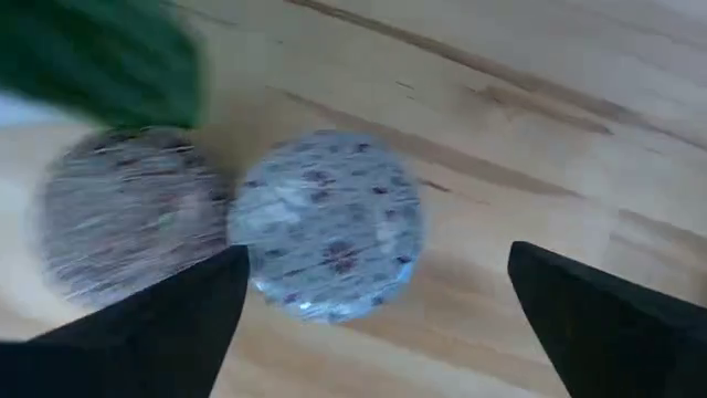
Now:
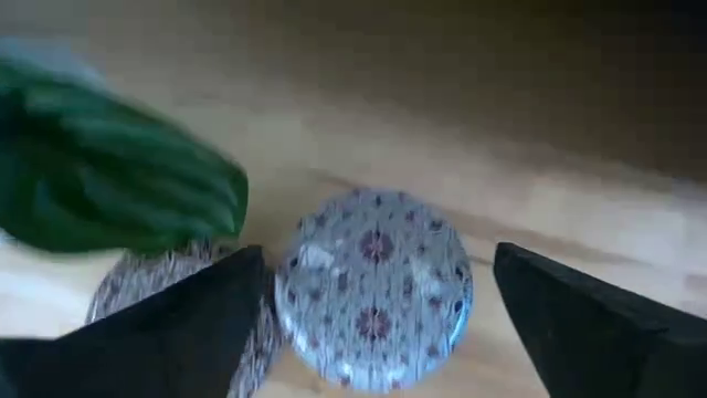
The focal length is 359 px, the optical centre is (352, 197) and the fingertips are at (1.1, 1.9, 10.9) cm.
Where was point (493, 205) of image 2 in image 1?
[453, 136]
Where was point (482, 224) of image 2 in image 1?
[442, 151]
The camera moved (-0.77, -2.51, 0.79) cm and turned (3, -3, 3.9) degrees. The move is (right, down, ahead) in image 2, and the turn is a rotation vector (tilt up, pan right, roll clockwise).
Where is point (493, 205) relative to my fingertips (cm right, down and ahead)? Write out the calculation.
Match in image 1: (453, 136)
Lens distortion: small
Without the rotation = (453, 136) rotated by (-3, 3, -3.9) degrees = (469, 147)
Parallax in y = 147 - 205 = -58 px
Pixels from centre = 147 - 197 = -50 px
Depth = (focal length × move down - pixels from centre × move ahead) / parallax = (359 × (-2.51) - (-50) × 0.79) / (-58) = (-901.09 - (-39.5)) / (-58) = -861.59 / (-58) = 14.9 cm
Right of the camera = (x - centre x) × depth / focal length = (493 - 352) × 14.9 / 359 = 5.9 cm
Down from the camera = (y - centre y) × depth / focal length = (205 - 197) × 14.9 / 359 = 0.3 cm
From the fingertips = (right, down, depth) - fingertips = (5.9, 0.3, 14.9) - (1.1, 1.9, 10.9) = (4.8, -1.6, 4.0) cm
Between the fingers? no
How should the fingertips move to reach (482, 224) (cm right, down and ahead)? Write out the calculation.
Match in image 1: (442, 151)
Lens distortion: small
Without the rotation = (442, 151) rotated by (-3, 3, -3.9) degrees = (459, 163)
Parallax in y = 163 - 224 = -61 px
Pixels from centre = 163 - 197 = -34 px
Depth = (focal length × move down - pixels from centre × move ahead) / parallax = (359 × (-2.51) - (-34) × 0.79) / (-61) = (-901.09 - (-26.86)) / (-61) = -874.23 / (-61) = 14.3 cm
Right of the camera = (x - centre x) × depth / focal length = (482 - 352) × 14.3 / 359 = 5.2 cm
Down from the camera = (y - centre y) × depth / focal length = (224 - 197) × 14.3 / 359 = 1.1 cm
From the fingertips = (right, down, depth) - fingertips = (5.2, 1.1, 14.3) - (1.1, 1.9, 10.9) = (4.1, -0.8, 3.4) cm
Between the fingers? no
